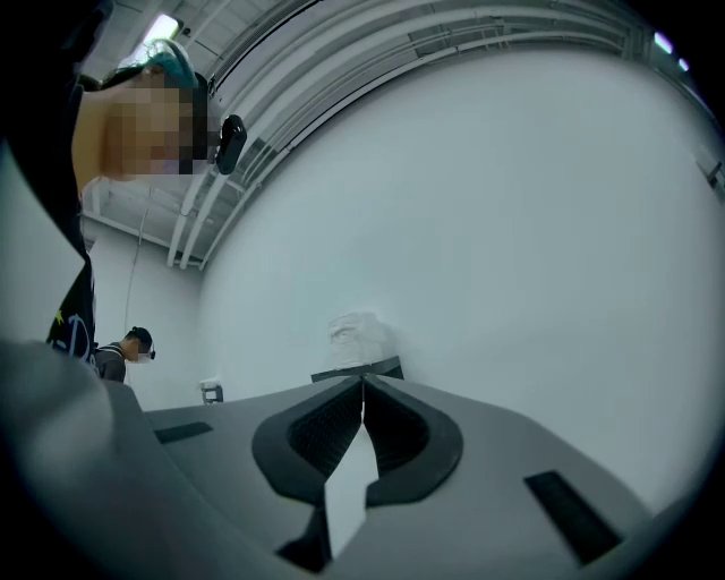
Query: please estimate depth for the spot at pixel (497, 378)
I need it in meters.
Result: about 0.239 m
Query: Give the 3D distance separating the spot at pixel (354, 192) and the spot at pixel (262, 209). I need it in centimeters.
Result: about 82.8 cm
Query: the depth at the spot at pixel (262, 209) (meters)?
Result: about 1.007 m
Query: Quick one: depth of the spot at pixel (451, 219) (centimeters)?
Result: about 35.4 cm
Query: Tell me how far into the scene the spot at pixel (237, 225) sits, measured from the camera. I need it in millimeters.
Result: about 1266 mm
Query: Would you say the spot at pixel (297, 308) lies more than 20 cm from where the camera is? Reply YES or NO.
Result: YES
